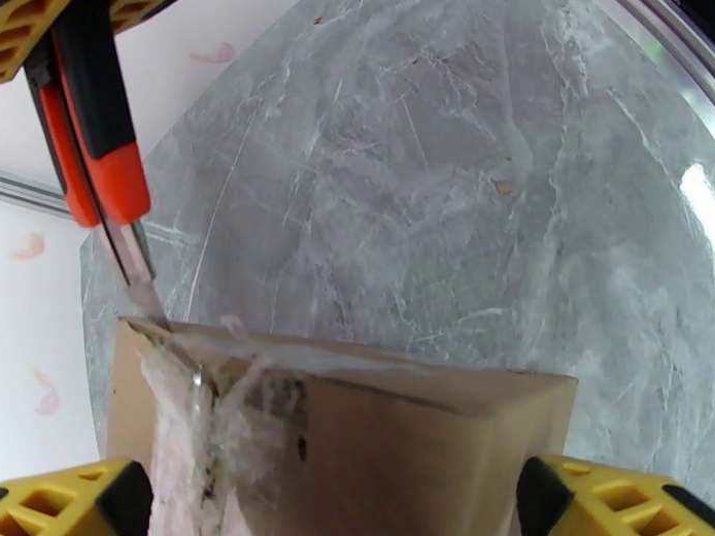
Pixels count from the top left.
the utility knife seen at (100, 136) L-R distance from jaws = Left: 2.3 inches
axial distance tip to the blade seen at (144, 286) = 1.7 inches
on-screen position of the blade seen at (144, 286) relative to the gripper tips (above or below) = Above
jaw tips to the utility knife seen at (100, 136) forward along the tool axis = 1.4 inches
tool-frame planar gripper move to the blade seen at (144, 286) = Left: 2.3 inches / up: 1.1 inches
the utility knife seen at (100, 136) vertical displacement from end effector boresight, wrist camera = Up: 2.9 inches
